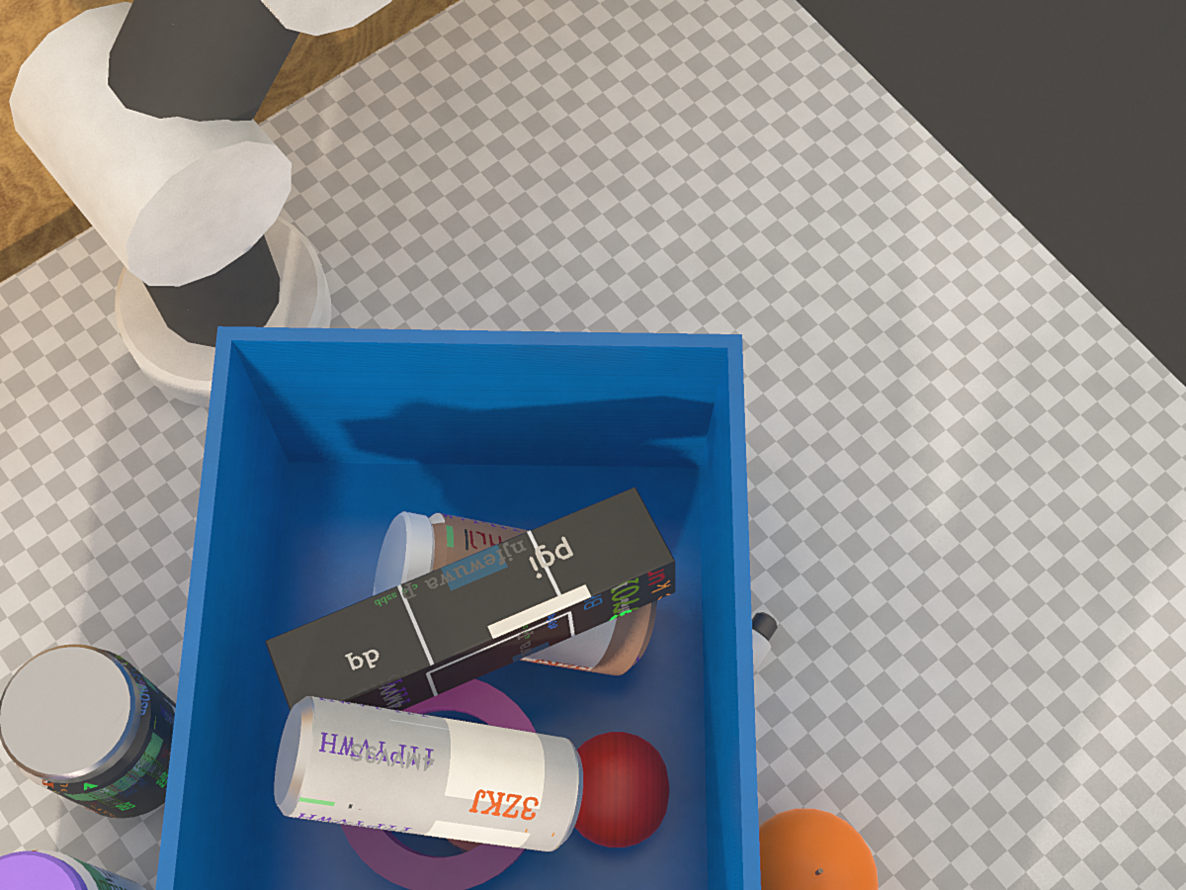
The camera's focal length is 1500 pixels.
Input: Please estimate how far the box at (480, 610) lies from the can at (427, 775). I need it in m.
Output: about 0.09 meters
Input: Identify whichever of the can at (427, 775) and the point at (1125, 91) lies farther from the camera.
Output: the point at (1125, 91)
Input: How far is the box at (480, 610) from where the picture was taken, in m?
Output: about 0.72 meters
Input: Check whether the distance from the camera to the jar at (89, 730) is below 1 meter. Return a boolean.
Output: true
